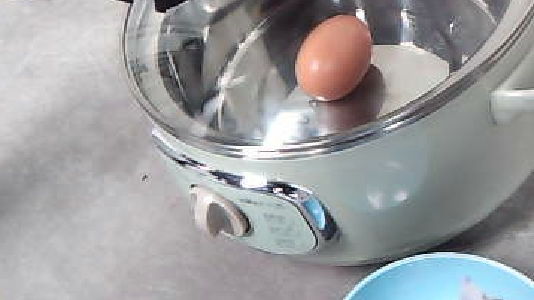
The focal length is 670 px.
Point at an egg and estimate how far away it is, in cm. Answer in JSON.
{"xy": [336, 55], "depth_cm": 40.3}
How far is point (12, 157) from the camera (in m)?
0.601
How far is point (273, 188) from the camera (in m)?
0.336
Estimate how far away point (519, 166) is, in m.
0.364
